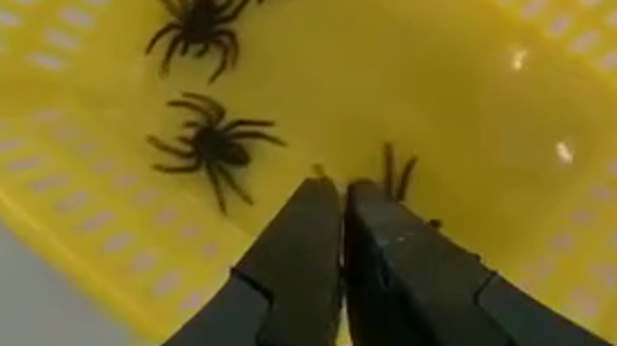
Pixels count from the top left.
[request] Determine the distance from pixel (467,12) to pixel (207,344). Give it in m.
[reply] 0.138 m
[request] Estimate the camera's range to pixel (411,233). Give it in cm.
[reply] 8.7 cm
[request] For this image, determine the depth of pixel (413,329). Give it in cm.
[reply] 7.4 cm
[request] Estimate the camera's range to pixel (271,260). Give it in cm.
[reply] 7.9 cm
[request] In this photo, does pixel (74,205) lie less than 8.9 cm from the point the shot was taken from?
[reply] no
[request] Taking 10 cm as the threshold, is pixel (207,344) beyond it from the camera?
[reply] no
